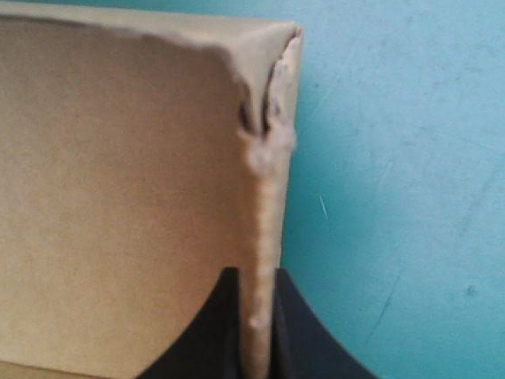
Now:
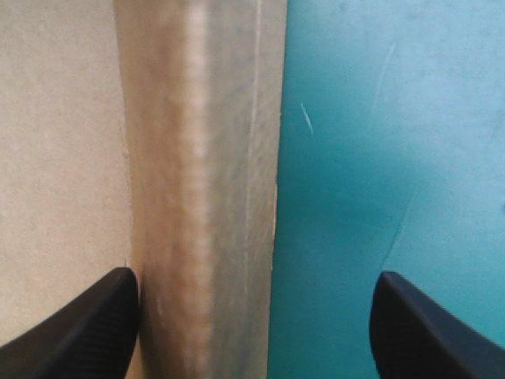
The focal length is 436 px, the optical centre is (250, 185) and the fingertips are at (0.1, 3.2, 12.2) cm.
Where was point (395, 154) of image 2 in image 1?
[389, 241]
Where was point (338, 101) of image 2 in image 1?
[347, 196]
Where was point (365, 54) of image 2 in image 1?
[370, 166]
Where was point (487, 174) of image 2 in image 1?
[456, 262]
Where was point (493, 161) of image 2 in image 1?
[460, 253]
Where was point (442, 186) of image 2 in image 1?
[423, 269]
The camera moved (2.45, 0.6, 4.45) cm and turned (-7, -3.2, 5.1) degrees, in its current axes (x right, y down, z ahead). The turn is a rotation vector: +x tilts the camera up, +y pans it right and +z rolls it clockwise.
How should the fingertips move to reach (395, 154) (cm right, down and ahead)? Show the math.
Same point in image 1: (389, 241)
Lens distortion: small
Without the rotation = (389, 241) rotated by (7, 3.2, -5.1) degrees = (417, 174)
Shift in x = 417 - 395 = 22 px
Pixels from centre = 417 - 250 = 167 px
Depth = (focal length * move right - pixels from centre * move ahead) / shift = (436 * 2.45 - 167 * 4.45) / 22 = (1068.2 - 743.15) / 22 = 325.05 / 22 = 14.8 cm
Right of the camera = (x - centre x) * depth / focal length = (395 - 250) * 14.8 / 436 = 4.9 cm
Down from the camera = (y - centre y) * depth / focal length = (154 - 185) * 14.8 / 436 = -1.1 cm
Offset = (right, down, depth) - fingertips = (4.9, -1.1, 14.8) - (0.1, 3.2, 12.2) = (4.8, -4.3, 2.6) cm
Would closing now pinch that exact spot? no
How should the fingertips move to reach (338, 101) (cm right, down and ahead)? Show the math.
Same point in image 1: (347, 196)
Lens distortion: small
Without the rotation = (347, 196) rotated by (7, 3.2, -5.1) degrees = (372, 132)
Shift in x = 372 - 338 = 34 px
Pixels from centre = 372 - 250 = 122 px
Depth = (focal length * move right - pixels from centre * move ahead) / shift = (436 * 2.45 - 122 * 4.45) / 34 = (1068.2 - 542.9) / 34 = 525.3 / 34 = 15.4 cm
Right of the camera = (x - centre x) * depth / focal length = (338 - 250) * 15.4 / 436 = 3.1 cm
Down from the camera = (y - centre y) * depth / focal length = (101 - 185) * 15.4 / 436 = -3.0 cm
Offset = (right, down, depth) - fingertips = (3.1, -3.0, 15.4) - (0.1, 3.2, 12.2) = (3.0, -6.2, 3.2) cm
Would closing now pinch that exact spot? no
